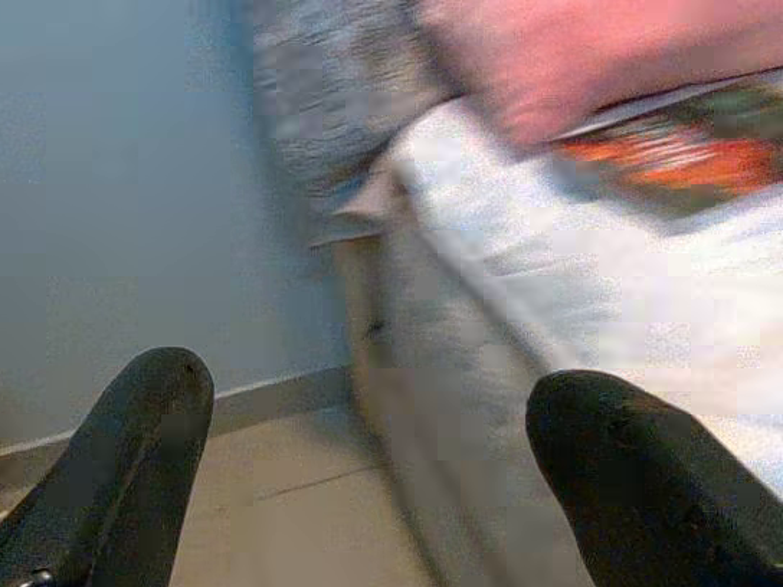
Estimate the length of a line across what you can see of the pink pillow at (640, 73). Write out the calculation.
Physical size ≈ 25.6 cm
Endpoints: (458, 73), (747, 73)
Size in the image = 747 − 458 = 289 px
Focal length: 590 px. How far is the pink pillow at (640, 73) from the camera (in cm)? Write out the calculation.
Depth = focal length × physical size / size in the image = 590 × 25.6 / 289 = 52.3 cm
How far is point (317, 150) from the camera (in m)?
0.659
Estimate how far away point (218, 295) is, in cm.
94.6
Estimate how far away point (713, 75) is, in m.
0.520
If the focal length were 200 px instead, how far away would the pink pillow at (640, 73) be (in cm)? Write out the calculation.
Depth = focal length × physical size / size in the image = 200 × 25.6 / 289 = 17.7 cm
